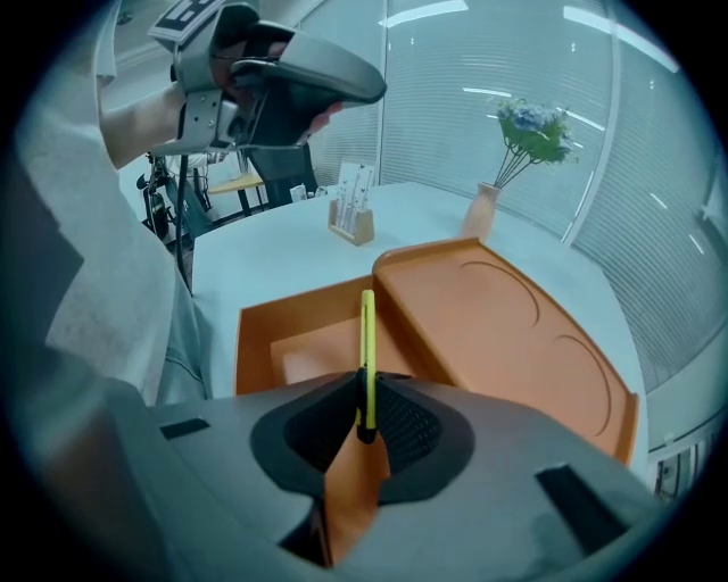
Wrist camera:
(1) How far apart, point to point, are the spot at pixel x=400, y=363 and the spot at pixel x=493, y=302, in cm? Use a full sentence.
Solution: Going straight from the spot at pixel x=400, y=363 to the spot at pixel x=493, y=302 covers 9.5 cm.
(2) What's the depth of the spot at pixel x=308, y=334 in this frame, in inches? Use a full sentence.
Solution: From the lens, the spot at pixel x=308, y=334 is about 6.7 in away.
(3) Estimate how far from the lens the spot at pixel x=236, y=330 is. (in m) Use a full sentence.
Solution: From the lens, the spot at pixel x=236, y=330 is about 0.180 m away.
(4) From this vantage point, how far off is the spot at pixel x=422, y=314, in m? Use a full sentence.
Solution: In this image, the depth of the spot at pixel x=422, y=314 is roughly 0.112 m.
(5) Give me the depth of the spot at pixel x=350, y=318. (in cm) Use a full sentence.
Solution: The spot at pixel x=350, y=318 appears at a camera distance of 18.4 cm.
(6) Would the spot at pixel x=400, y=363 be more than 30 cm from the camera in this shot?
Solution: Nope
